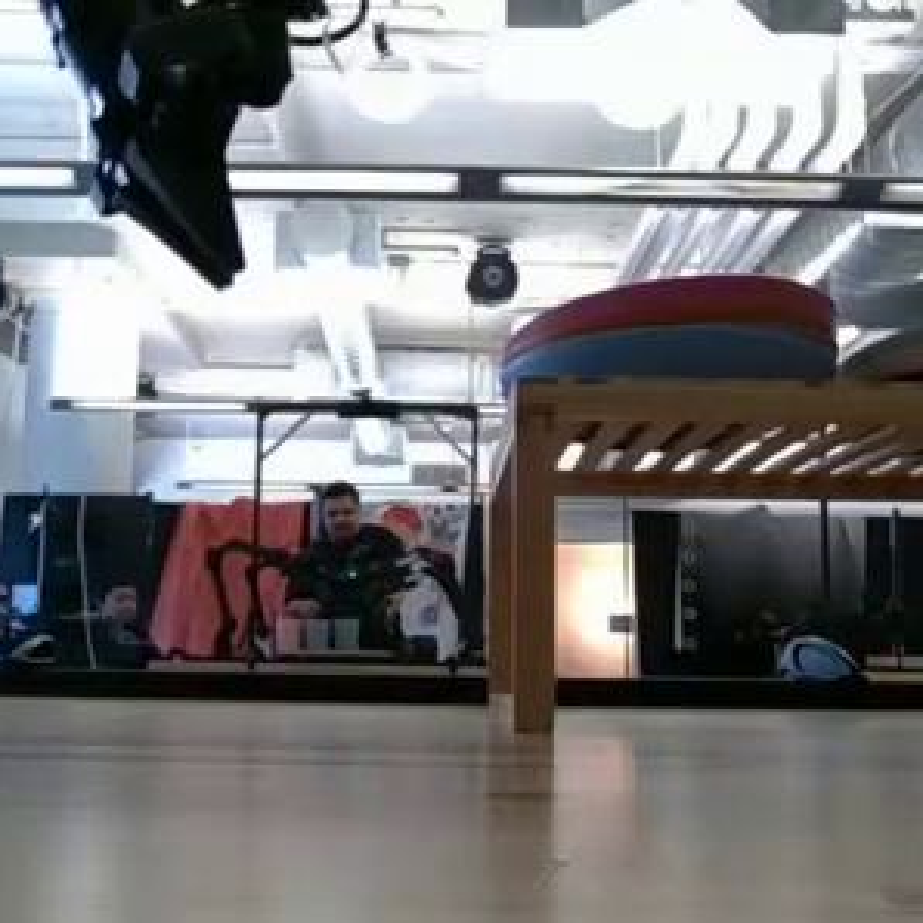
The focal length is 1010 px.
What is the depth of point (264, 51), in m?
0.524
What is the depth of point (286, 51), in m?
0.530
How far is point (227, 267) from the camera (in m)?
0.522
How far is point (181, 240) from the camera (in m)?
0.542
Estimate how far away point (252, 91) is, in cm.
55.7
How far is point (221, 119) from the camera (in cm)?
49.4
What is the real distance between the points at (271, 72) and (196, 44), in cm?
10.4
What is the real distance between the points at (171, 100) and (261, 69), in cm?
7.4
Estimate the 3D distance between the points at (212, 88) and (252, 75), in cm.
5.7
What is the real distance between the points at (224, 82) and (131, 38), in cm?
11.8
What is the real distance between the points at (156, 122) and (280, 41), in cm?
9.3
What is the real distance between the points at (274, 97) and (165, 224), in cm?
9.9
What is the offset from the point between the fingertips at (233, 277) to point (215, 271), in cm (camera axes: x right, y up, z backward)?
-1.2, 0.5, -0.8
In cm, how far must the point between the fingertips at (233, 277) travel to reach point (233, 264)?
1.6
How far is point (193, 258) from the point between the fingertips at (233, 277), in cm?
2.5
